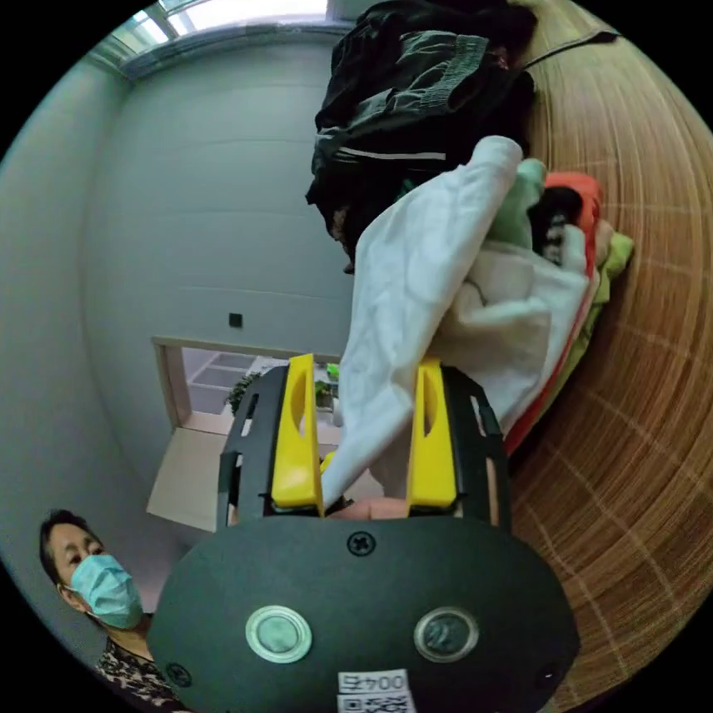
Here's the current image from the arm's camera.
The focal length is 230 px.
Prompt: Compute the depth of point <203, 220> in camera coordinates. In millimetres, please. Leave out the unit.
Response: 1355

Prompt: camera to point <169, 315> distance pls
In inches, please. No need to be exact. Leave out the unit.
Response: 60

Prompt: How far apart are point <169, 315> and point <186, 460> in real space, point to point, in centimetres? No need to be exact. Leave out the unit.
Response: 120

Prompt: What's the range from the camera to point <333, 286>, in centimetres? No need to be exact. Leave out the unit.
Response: 167

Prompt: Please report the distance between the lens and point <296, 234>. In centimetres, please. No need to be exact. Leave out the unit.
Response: 151

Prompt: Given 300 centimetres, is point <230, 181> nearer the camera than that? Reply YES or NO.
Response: YES

